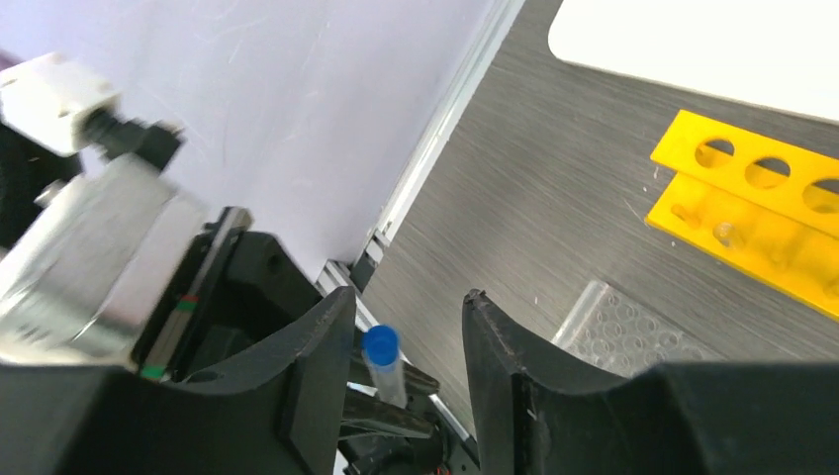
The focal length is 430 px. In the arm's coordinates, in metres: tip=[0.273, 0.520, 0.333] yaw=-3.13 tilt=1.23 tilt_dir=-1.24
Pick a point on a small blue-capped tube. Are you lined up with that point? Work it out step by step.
Small blue-capped tube: at (380, 341)
Spot straight below the gripper: (640, 324)
Error right in the picture ≈ -0.010 m
Error up in the picture ≈ -0.016 m
Picture right, in the arm's axes = (cos(yaw), sin(yaw)) = (cos(-3.13), sin(-3.13)) = (-1.000, -0.012)
Picture up, in the arm's axes = (-sin(yaw), cos(yaw)) = (0.012, -1.000)
Move = error right * picture right + error up * picture up = -0.010 * (-1.000, -0.012) + (-0.016) * (0.012, -1.000) = (0.010, 0.016) m
Target = tip + move = (0.273, 0.520) + (0.010, 0.016) = (0.283, 0.536) m
Distance to move = sqrt(0.010^2 + 0.016^2) = 0.019 m
Lined up (within 0.02 m)? 0.019 < 0.02, so yes
